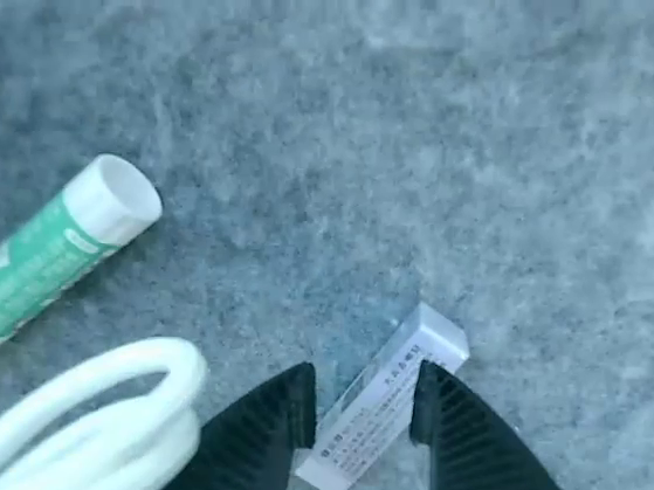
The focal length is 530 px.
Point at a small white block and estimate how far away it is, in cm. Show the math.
Pixel: (379, 407)
Edge pixels: (309, 483), (451, 321)
Size in pixels = √((451 - 309)² + (483 - 321)²) = 215 px
Real size ≈ 6.1 cm
Distance from the camera = focal length × real size / size in pixels = 530 × 6.1 / 215 = 15.0 cm
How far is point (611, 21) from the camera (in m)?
0.119
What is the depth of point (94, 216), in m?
0.128
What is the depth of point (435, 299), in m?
0.145
